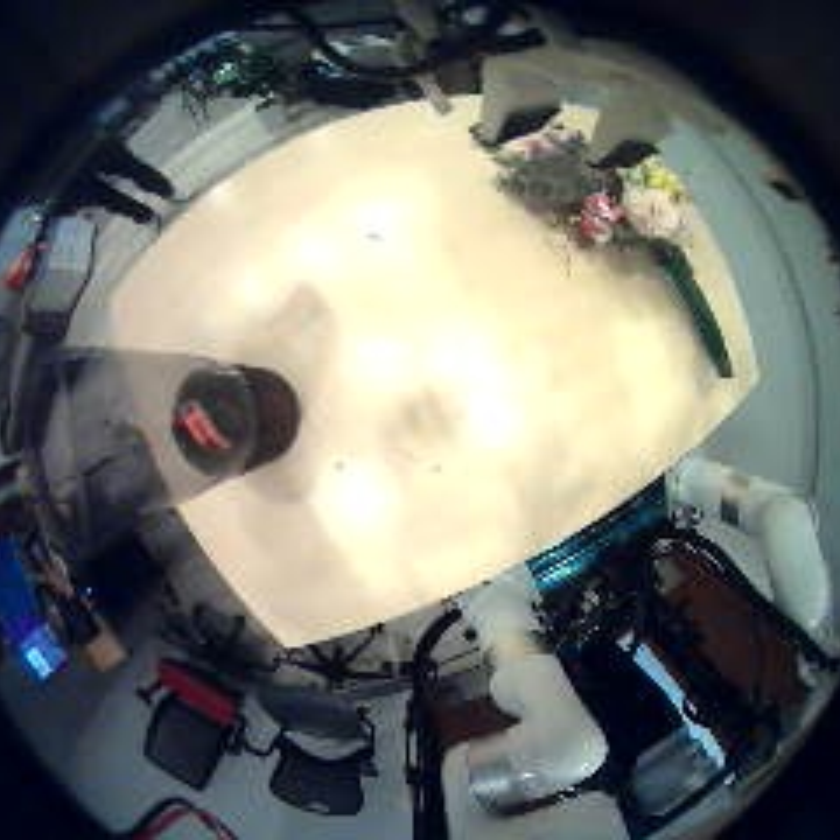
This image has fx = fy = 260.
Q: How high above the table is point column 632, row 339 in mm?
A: 0
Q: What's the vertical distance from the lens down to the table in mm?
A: 306
